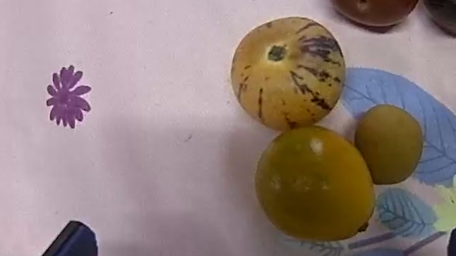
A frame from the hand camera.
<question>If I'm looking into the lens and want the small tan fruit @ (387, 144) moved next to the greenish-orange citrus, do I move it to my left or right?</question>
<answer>Right</answer>
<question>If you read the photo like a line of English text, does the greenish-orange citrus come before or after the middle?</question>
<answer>After</answer>
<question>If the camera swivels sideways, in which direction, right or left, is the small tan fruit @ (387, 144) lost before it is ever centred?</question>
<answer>Left</answer>
